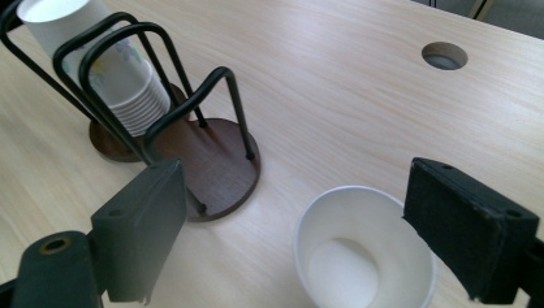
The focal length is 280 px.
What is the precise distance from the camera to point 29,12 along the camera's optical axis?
0.637 feet

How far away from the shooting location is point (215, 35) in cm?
38.2

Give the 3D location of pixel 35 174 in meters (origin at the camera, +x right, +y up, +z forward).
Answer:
(-0.242, -0.021, 0.286)

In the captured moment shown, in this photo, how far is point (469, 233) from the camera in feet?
0.230

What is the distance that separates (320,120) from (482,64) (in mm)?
195

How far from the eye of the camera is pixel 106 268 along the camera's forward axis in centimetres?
6.5

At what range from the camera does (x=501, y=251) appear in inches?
2.47

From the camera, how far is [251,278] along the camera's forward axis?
216 mm

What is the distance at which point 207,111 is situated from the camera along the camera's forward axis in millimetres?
311

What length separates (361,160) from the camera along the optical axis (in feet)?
0.861

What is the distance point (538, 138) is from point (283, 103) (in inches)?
9.43

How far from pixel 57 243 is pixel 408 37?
39.3 centimetres

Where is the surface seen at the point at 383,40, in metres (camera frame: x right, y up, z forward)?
(0.137, 0.139, 0.347)

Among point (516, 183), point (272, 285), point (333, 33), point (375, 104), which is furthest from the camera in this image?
point (333, 33)

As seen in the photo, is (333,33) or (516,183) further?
(333,33)

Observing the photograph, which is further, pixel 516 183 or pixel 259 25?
pixel 259 25

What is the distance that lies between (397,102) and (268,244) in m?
0.197

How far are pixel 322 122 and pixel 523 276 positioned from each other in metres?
0.233

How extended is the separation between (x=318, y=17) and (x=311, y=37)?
4.3cm

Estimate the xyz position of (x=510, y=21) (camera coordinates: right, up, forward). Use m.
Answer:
(0.988, 0.550, 1.171)

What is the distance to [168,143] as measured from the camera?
0.911ft

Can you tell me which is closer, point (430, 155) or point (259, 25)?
point (430, 155)

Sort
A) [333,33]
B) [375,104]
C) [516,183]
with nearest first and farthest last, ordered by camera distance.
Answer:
[516,183]
[375,104]
[333,33]
